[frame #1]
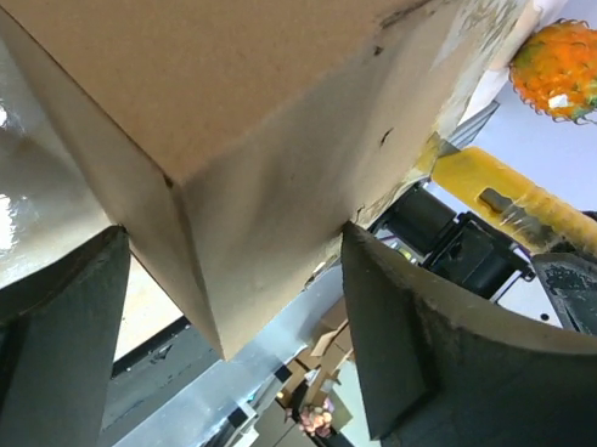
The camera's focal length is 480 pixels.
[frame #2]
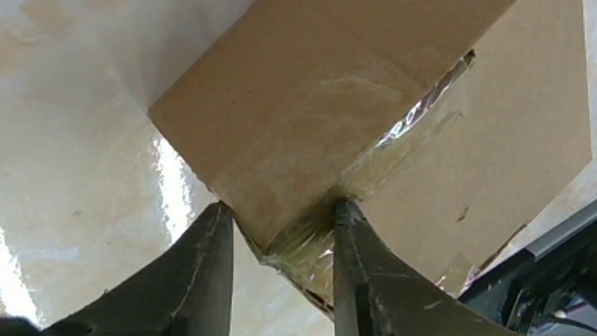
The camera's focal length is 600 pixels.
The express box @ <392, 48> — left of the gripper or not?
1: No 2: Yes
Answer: 1
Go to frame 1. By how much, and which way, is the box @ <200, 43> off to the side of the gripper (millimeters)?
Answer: 5 mm left
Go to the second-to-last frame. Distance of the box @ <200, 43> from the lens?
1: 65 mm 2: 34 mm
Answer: 1
